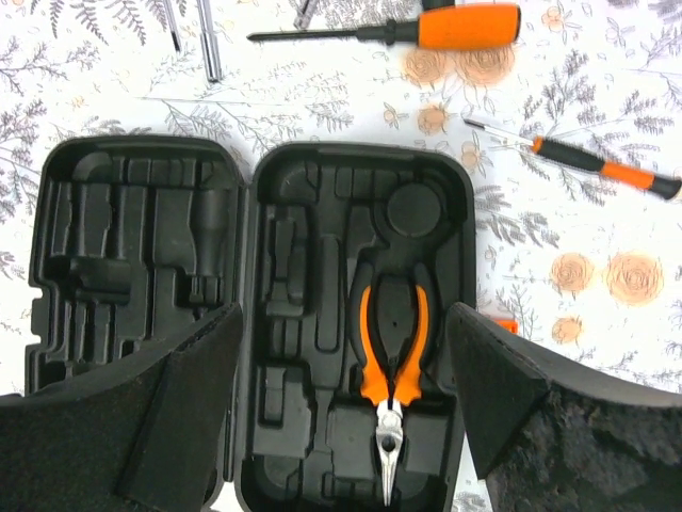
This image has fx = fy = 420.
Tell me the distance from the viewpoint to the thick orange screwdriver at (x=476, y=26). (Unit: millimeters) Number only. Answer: 264
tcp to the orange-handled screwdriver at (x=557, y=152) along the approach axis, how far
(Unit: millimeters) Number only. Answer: 150
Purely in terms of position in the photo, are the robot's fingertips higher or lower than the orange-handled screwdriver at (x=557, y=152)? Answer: lower
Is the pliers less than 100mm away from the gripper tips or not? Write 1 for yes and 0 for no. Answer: 0
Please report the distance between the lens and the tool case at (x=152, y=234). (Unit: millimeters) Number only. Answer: 294
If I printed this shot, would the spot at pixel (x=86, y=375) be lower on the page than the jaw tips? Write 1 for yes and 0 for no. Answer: 1
